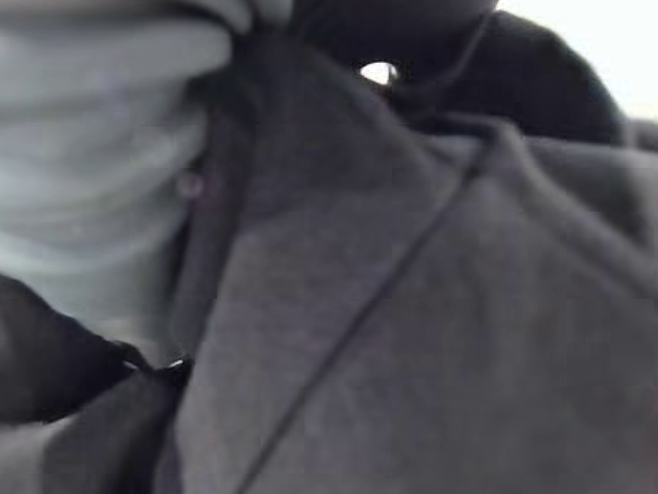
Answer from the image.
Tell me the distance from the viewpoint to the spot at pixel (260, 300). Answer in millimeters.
About 60 mm.
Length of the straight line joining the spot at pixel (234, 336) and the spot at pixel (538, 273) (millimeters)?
About 44 mm.
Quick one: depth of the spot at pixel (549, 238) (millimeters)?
Roughly 67 mm from the viewpoint.
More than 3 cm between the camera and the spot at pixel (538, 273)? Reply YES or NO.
YES
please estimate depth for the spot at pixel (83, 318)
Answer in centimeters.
The spot at pixel (83, 318) sits about 7 cm away.
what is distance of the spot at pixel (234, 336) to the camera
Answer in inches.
Depth: 2 in.
